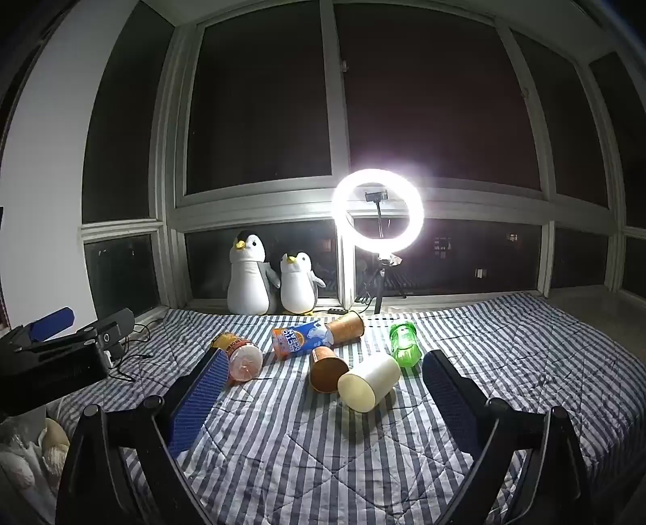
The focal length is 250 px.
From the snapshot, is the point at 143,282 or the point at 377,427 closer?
the point at 377,427

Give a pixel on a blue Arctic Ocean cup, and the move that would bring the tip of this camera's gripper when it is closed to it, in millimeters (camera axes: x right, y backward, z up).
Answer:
(298, 339), offset (-60, -431, -100)

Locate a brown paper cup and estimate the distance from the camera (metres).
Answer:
(327, 370), 0.430 metres

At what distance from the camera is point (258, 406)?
39.0cm

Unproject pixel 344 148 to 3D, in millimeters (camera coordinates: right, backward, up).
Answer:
(69, -768, 450)

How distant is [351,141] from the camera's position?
787 millimetres

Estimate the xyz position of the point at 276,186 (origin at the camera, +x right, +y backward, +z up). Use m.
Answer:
(-0.167, -0.817, 0.326)

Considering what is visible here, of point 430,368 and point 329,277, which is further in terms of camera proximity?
point 329,277

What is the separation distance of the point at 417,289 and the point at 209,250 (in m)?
0.858

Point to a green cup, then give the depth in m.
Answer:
(403, 343), 0.486 m

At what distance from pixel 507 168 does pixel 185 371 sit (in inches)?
50.63

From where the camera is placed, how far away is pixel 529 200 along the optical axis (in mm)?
713

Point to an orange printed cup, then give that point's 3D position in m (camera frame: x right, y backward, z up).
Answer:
(240, 357), at (-0.165, -0.452, -0.151)

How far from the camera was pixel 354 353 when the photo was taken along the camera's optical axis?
1.862ft

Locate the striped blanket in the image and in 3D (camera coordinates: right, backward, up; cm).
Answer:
(323,444), at (-0.2, -30.6, -23.9)

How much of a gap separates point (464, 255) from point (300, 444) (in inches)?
34.12

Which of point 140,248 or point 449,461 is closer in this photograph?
point 449,461

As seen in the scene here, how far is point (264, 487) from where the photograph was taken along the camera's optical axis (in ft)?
0.746

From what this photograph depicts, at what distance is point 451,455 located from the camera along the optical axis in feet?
0.817

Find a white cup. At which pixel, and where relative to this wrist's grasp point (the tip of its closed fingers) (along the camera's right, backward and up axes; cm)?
(370, 382), offset (6.9, -22.7, -12.0)

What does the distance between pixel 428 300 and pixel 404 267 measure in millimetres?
157

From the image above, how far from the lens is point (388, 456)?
0.272 metres

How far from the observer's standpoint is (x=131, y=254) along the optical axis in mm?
749
